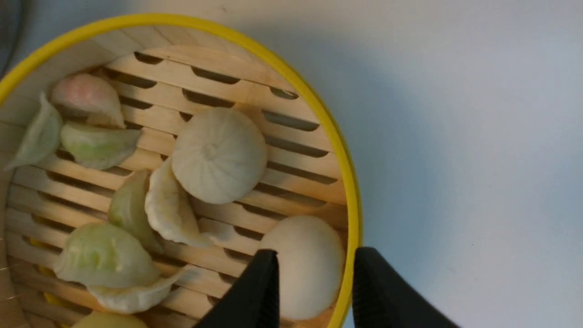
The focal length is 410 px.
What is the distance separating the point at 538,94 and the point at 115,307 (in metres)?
0.279

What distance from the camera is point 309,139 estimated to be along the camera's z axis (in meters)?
0.251

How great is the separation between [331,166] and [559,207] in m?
0.142

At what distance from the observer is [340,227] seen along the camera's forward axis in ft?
0.801

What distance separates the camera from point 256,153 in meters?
0.226

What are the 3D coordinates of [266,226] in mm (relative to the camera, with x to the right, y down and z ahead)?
(-21, 33, 250)

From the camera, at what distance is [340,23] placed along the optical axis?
0.873 ft

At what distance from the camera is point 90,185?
0.267m

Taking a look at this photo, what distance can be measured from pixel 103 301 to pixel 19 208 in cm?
9.6

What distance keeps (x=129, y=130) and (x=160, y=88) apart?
33 mm

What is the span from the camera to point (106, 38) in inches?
9.40

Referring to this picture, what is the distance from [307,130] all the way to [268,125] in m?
0.024

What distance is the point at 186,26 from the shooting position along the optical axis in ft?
0.733

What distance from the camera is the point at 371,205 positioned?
0.866 feet

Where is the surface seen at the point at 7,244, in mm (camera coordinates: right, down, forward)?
(-191, 48, 270)

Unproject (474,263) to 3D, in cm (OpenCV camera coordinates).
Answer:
(10.9, 5.8, 25.9)

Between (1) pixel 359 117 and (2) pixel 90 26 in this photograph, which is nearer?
(2) pixel 90 26

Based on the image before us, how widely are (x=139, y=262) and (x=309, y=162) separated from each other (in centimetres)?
11.3

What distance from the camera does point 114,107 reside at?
0.256m

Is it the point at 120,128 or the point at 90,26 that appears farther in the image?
the point at 120,128
